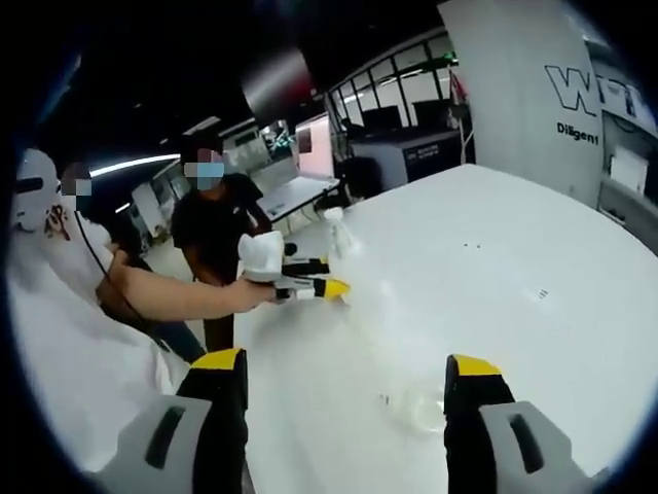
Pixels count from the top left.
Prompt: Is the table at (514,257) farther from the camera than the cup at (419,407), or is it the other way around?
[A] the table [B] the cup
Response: A

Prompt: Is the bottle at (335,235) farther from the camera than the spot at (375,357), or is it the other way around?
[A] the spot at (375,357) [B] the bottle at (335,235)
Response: B

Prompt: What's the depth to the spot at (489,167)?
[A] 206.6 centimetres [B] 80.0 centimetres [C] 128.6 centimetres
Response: A

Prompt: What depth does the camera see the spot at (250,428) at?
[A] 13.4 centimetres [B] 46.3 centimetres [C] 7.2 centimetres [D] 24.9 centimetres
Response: D

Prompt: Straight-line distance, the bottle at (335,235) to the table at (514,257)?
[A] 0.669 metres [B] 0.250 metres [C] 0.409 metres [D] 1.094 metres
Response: C

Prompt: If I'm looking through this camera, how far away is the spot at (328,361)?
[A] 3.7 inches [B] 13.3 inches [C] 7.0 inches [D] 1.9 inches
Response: B

